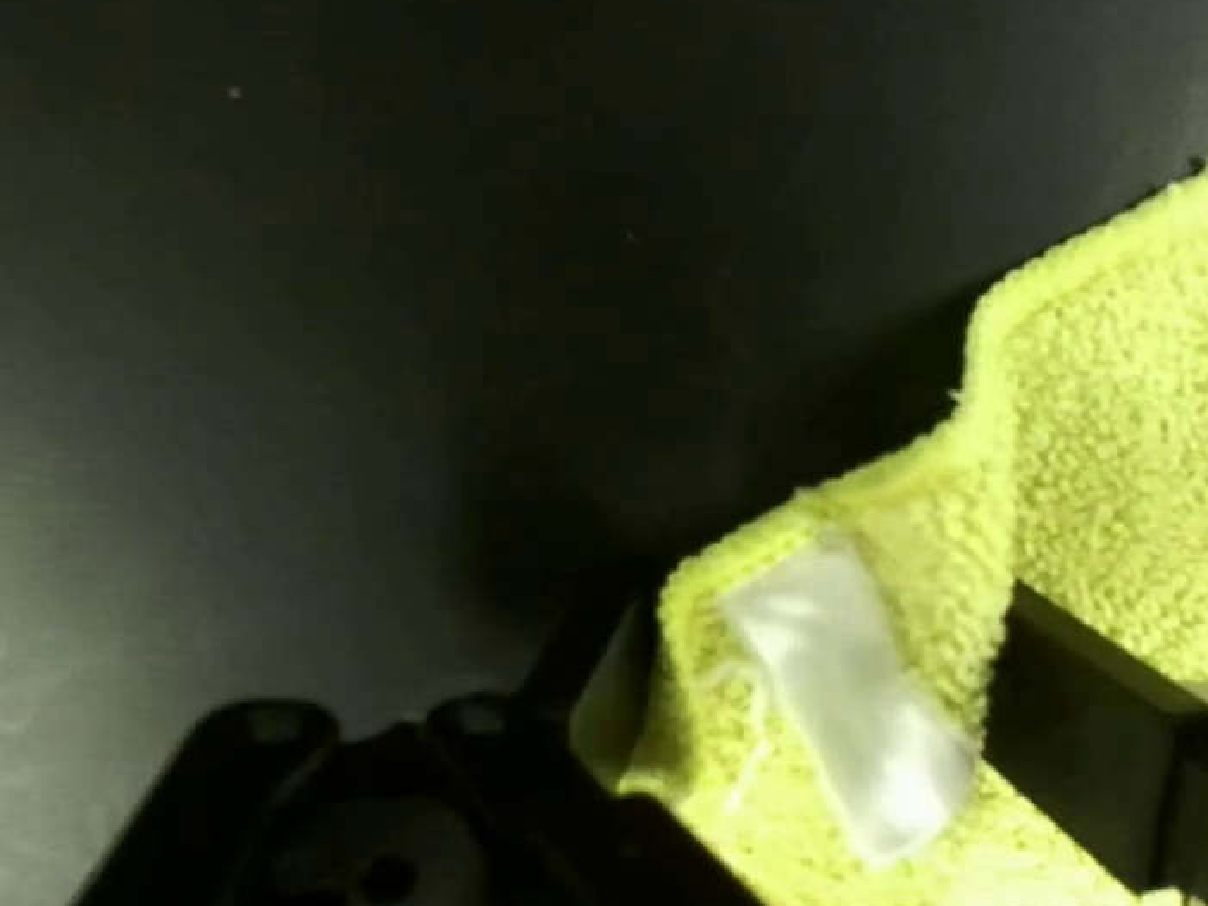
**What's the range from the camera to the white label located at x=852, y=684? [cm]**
15.0 centimeters

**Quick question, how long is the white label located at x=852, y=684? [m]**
0.037 meters

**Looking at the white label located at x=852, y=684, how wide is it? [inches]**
0.6 inches

